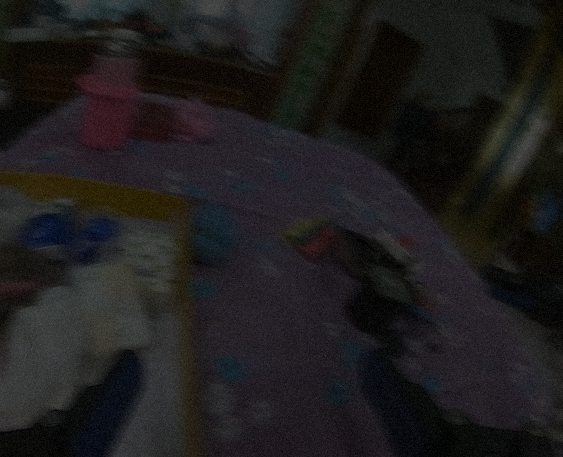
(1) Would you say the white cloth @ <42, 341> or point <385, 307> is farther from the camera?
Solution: point <385, 307>
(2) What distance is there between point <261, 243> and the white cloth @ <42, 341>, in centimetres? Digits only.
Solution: 26.8
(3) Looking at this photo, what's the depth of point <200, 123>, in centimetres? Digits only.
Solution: 56.2
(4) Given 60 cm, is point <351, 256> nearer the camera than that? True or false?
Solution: True.
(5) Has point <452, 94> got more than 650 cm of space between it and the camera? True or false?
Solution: False.
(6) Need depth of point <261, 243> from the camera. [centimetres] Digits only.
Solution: 38.1
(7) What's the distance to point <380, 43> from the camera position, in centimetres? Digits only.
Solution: 397.4
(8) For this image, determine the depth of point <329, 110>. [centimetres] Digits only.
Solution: 143.6
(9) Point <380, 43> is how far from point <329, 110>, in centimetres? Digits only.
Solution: 356.2
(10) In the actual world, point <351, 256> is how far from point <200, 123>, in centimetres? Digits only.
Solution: 37.1
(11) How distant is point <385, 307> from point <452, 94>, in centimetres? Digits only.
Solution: 524.0
